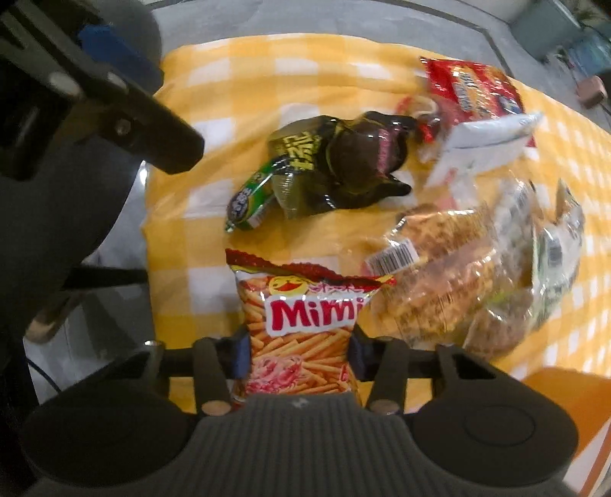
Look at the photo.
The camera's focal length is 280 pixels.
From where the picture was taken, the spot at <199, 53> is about 6.8 in away.
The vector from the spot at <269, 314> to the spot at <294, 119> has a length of 5.2 in.
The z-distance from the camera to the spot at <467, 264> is 5.9 in.
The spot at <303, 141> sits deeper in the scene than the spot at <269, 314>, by 1.5 in.
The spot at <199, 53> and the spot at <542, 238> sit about 11.7 in from each other.
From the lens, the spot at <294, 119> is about 7.0 in away.
